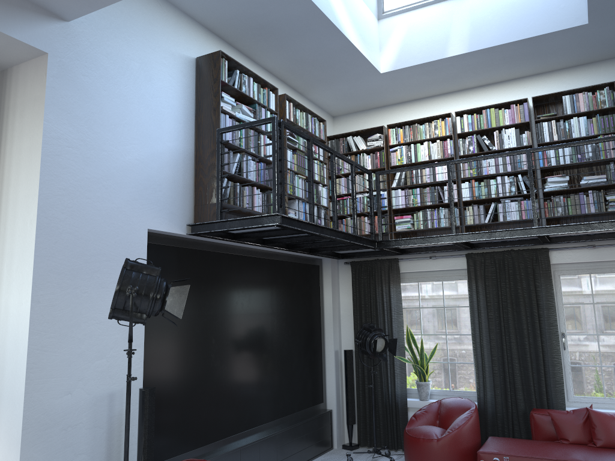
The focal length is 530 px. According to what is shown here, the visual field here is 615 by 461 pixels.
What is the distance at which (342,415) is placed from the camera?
23.0ft

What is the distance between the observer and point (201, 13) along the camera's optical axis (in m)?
5.03

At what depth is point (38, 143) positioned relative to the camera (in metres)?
3.55

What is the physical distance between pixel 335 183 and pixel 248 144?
951 mm

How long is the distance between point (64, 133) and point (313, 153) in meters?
3.37

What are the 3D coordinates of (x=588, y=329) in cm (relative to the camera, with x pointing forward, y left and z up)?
(601, -317, -136)

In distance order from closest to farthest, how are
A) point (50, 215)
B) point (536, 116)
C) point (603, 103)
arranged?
point (50, 215) < point (603, 103) < point (536, 116)

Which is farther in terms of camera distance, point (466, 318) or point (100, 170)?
point (466, 318)

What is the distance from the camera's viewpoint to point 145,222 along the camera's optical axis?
427 cm

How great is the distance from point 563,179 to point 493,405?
8.90 feet

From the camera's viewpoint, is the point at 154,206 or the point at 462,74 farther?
the point at 462,74

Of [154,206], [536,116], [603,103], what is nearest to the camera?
[154,206]

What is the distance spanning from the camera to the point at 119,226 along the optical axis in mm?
4034

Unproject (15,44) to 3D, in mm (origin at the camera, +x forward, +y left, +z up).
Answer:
(3526, 1936, 1090)

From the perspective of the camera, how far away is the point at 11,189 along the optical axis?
3.62m

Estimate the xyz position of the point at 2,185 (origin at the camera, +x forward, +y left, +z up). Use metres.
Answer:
(3.67, 2.10, 0.17)

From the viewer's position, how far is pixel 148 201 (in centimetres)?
433

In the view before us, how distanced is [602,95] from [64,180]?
5.56m

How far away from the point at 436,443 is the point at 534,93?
13.9 feet

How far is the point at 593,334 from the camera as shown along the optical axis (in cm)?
597

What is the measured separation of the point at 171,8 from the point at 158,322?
2.80 m

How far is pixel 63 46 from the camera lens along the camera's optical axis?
148 inches

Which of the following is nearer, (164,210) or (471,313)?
(164,210)
